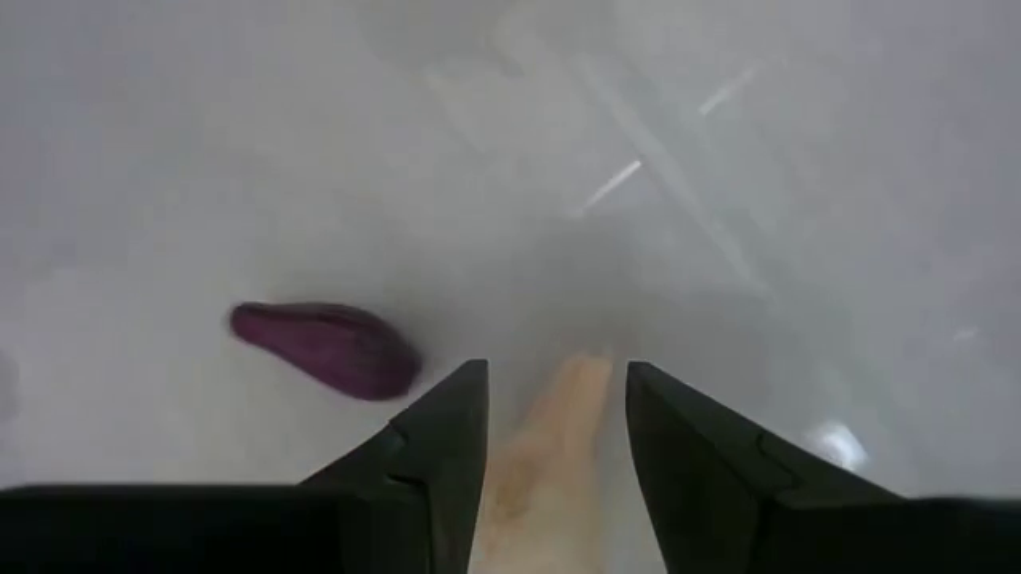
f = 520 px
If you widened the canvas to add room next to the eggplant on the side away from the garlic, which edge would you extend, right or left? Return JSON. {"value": "left"}
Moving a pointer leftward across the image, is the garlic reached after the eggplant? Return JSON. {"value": "no"}
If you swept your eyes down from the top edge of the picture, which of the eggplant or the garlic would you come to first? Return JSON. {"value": "the eggplant"}
